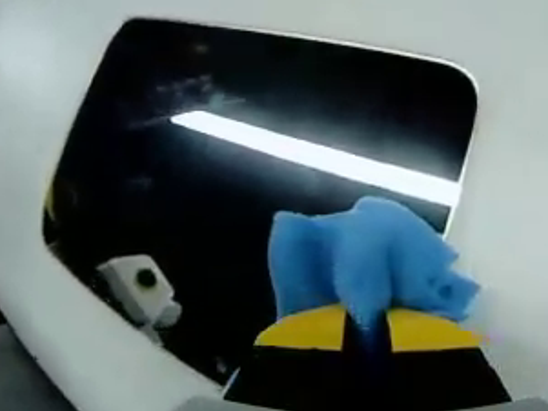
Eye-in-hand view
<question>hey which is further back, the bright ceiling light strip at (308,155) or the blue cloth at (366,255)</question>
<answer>the bright ceiling light strip</answer>
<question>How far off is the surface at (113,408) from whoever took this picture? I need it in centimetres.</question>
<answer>19.3 cm</answer>
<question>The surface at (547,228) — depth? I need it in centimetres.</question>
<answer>11.7 cm</answer>
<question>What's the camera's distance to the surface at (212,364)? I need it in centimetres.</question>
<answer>16.3 cm</answer>
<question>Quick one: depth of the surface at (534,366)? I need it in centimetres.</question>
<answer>11.2 cm</answer>
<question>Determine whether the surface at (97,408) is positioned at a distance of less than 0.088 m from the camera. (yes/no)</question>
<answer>no</answer>
